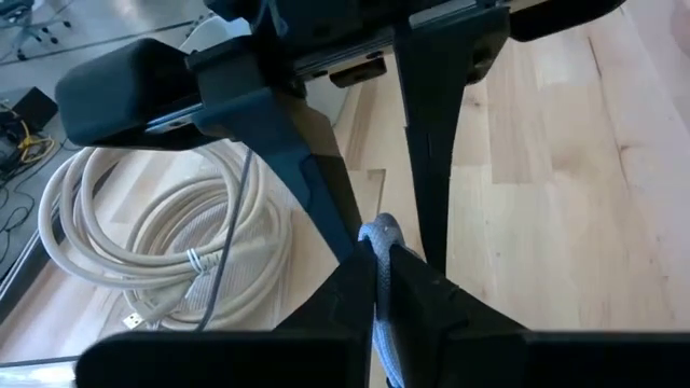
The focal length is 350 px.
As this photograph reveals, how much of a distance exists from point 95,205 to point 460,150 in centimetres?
41.3

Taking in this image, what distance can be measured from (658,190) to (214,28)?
1.547 feet

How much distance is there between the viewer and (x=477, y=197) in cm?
26.3

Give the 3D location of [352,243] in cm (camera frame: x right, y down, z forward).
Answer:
(0.1, 1.5, 12.3)

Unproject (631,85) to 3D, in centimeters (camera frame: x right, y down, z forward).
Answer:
(22.9, -9.2, 27.9)

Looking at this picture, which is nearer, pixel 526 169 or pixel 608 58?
pixel 526 169

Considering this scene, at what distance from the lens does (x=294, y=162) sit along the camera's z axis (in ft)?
0.373

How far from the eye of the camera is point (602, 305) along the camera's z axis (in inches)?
7.83

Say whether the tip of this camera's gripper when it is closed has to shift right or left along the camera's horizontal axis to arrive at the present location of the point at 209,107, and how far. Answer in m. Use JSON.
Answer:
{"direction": "left", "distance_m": 0.052}

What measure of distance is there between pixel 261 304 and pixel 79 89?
0.192 meters

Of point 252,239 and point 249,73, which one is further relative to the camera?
point 252,239

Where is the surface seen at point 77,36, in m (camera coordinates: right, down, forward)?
(-2.608, -1.573, 3.327)

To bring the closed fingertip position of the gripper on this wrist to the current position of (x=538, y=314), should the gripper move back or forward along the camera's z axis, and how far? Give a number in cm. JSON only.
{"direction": "forward", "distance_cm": 9.6}

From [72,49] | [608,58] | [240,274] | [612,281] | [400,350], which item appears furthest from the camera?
[72,49]

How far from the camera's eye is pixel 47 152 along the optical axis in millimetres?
2451

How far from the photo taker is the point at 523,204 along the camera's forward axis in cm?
24.9

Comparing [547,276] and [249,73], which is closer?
[249,73]

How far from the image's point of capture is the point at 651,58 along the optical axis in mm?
289

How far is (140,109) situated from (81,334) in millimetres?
293

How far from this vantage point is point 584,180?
0.245 m

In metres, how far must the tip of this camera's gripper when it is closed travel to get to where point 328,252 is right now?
0.168

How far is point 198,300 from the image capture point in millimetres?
260

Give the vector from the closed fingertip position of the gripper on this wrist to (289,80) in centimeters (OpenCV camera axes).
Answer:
(-3.1, -6.1, 1.2)

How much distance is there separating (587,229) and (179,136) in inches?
9.67

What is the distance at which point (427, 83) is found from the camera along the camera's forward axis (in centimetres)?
9.4

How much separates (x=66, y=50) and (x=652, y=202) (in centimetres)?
434.2

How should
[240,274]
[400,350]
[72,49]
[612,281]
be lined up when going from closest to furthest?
[400,350], [612,281], [240,274], [72,49]
